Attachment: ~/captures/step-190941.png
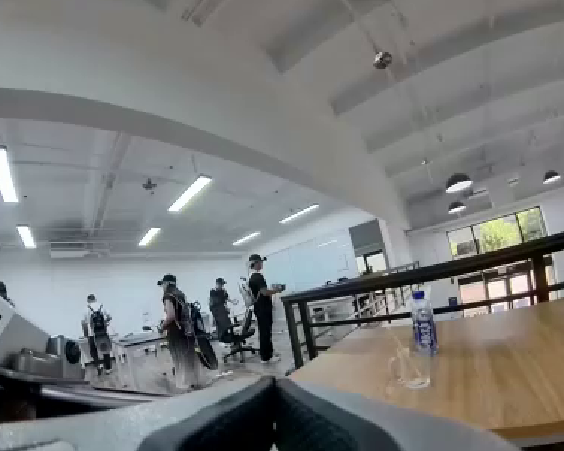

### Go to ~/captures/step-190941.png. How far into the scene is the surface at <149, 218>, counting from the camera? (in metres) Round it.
Approximately 5.3 metres.

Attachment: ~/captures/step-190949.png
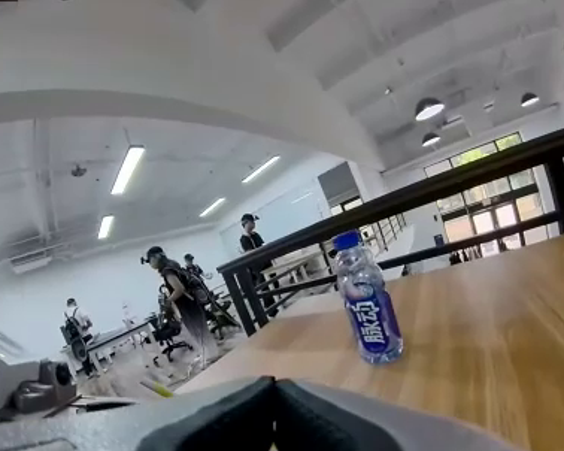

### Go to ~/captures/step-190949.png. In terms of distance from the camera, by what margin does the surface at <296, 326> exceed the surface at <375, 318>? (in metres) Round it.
0.3 metres behind.

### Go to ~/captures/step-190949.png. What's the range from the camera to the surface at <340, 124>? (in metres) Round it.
Its depth is about 4.2 metres.

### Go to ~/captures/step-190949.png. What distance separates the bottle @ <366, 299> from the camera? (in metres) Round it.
Its depth is about 0.3 metres.

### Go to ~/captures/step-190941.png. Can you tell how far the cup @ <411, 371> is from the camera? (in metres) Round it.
0.5 metres.

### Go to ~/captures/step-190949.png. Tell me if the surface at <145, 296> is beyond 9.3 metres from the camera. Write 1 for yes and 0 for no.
0

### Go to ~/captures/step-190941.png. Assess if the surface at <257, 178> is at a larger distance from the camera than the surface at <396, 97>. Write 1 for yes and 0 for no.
1

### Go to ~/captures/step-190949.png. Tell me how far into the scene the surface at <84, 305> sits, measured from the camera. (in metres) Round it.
I'd estimate 4.1 metres.

